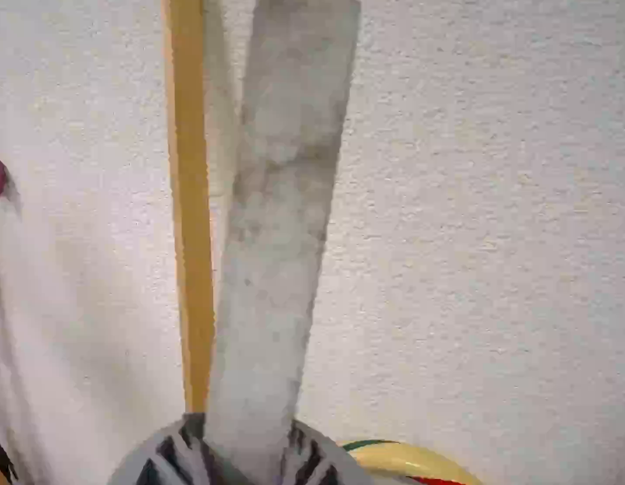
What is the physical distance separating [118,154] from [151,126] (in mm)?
41

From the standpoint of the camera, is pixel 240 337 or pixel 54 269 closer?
pixel 240 337

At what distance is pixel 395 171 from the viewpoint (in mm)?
251

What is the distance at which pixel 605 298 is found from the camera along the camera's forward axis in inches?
8.80

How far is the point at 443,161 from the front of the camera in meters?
0.241

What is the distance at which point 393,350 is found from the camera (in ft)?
0.904

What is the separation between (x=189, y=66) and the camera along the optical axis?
0.815 ft

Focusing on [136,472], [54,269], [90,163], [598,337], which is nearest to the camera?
[136,472]

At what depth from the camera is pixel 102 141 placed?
32.6 cm

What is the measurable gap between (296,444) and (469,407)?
201mm

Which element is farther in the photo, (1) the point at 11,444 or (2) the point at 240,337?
(1) the point at 11,444

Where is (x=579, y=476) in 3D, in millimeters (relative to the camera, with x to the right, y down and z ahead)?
(171, 140, 245)

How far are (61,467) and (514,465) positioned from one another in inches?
22.20

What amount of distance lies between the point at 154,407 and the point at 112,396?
61 millimetres

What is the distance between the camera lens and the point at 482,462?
268mm

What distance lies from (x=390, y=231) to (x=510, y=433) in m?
0.146

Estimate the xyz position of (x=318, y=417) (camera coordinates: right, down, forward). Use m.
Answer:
(0.008, 0.129, 0.310)

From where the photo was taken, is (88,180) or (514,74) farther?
(88,180)

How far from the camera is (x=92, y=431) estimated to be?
43.9 centimetres

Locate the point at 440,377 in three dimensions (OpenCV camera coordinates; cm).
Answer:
(8.2, 8.3, 26.8)

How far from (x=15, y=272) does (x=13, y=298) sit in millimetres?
40

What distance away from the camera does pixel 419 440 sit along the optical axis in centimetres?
28.2

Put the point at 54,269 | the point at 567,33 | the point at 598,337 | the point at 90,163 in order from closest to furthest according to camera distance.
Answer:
the point at 567,33, the point at 598,337, the point at 90,163, the point at 54,269
